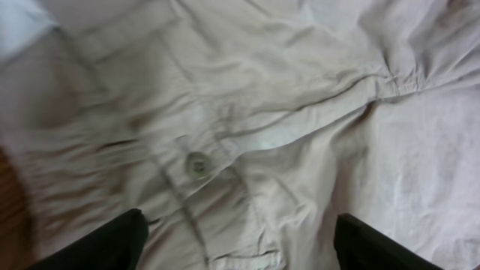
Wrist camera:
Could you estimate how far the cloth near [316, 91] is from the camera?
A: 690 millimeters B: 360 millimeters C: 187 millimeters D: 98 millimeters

C: 187 millimeters

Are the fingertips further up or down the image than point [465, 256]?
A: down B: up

B: up

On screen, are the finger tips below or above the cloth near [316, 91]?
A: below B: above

A: below

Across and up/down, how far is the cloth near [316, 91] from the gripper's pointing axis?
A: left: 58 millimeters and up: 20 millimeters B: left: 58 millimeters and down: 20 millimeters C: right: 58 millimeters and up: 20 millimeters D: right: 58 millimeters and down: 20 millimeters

C: right: 58 millimeters and up: 20 millimeters

